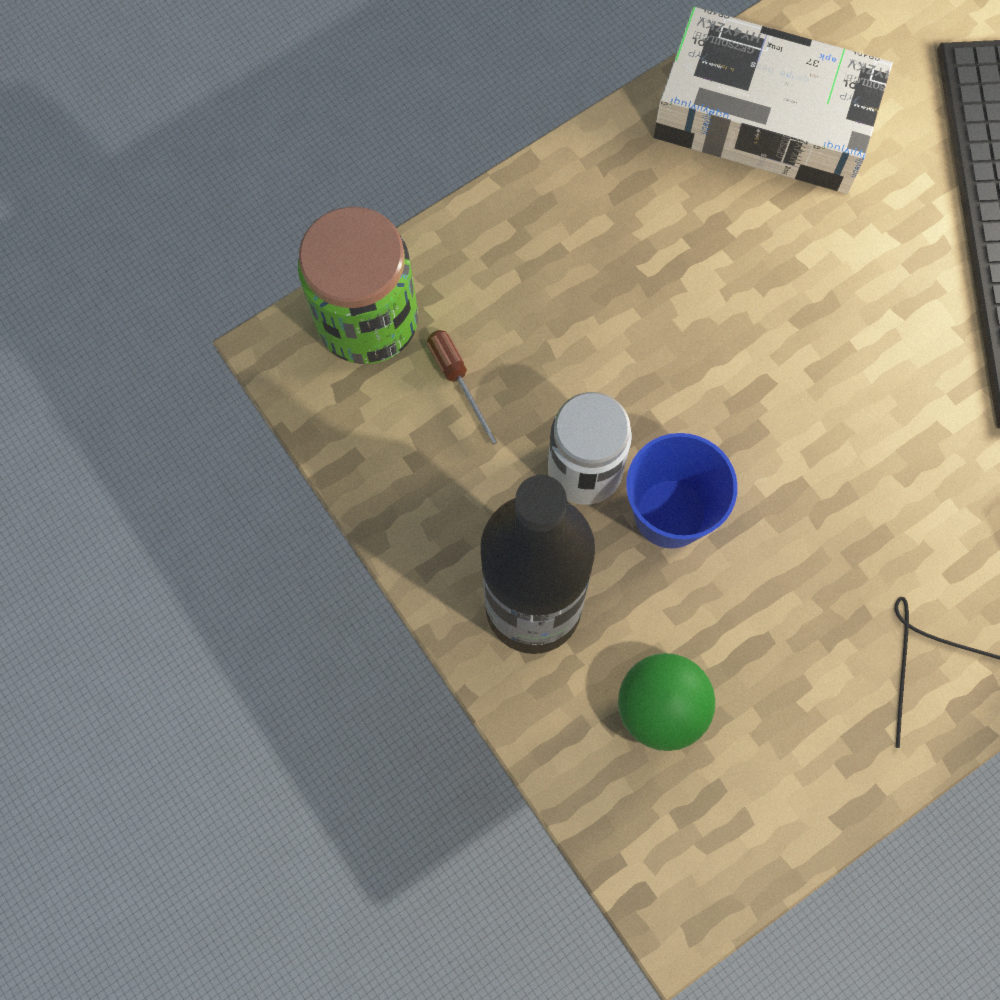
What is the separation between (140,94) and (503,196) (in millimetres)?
985

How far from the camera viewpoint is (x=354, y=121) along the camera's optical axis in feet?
6.390

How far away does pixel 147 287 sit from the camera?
187.8 cm

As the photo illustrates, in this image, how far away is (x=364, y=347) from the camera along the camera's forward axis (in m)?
1.104

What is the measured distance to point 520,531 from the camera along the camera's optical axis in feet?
2.725

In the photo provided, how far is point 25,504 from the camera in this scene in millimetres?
1792

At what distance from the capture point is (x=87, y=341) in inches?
73.09

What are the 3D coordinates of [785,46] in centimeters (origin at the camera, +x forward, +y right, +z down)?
(115.8, 24.1, -38.3)

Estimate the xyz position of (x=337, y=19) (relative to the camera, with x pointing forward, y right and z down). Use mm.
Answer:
(1995, -236, -699)

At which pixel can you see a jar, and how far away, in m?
(589, 447), 1.009 m

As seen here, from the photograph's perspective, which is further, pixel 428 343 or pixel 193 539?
pixel 193 539

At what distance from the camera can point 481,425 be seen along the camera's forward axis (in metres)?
1.118

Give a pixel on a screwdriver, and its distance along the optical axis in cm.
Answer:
(454, 370), 112.2 cm

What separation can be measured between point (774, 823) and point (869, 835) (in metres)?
0.072

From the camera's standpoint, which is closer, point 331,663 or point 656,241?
point 656,241

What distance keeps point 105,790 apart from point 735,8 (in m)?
1.388

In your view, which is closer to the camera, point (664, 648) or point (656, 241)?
point (664, 648)

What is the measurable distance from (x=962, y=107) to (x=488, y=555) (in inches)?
24.85

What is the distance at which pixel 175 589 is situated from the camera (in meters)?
1.759
